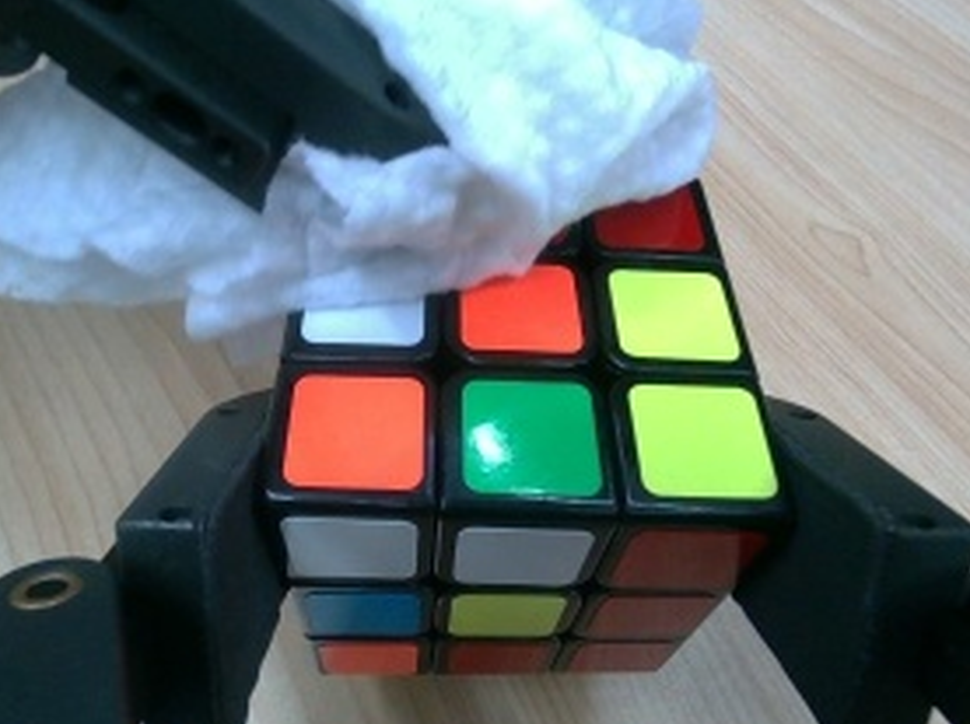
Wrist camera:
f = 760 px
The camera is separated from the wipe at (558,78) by 0.073 meters.
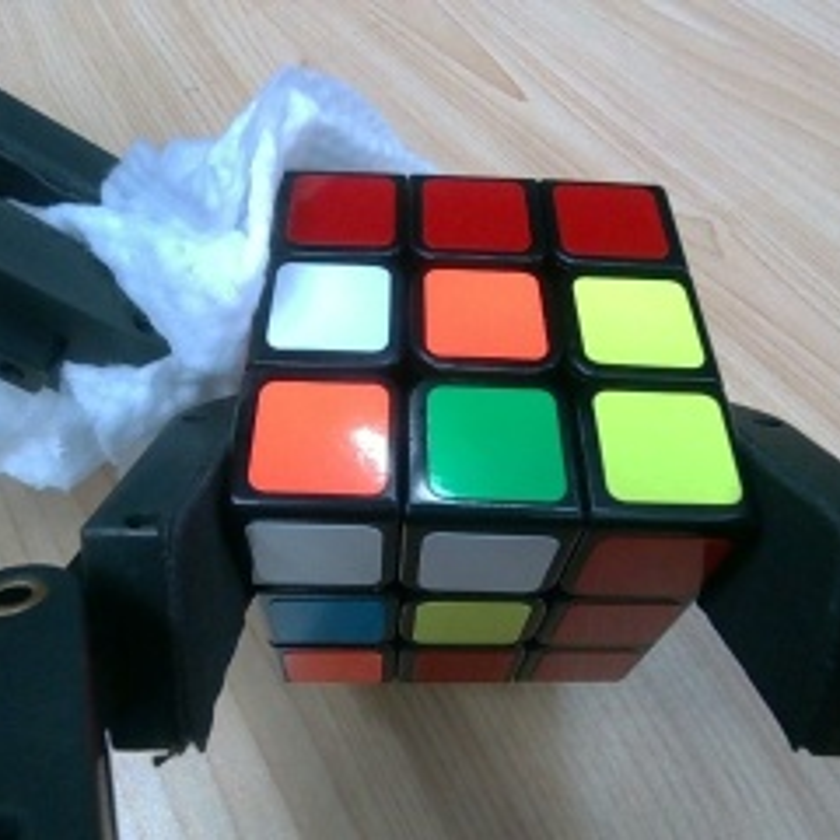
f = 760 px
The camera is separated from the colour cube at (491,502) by 0.073 meters.
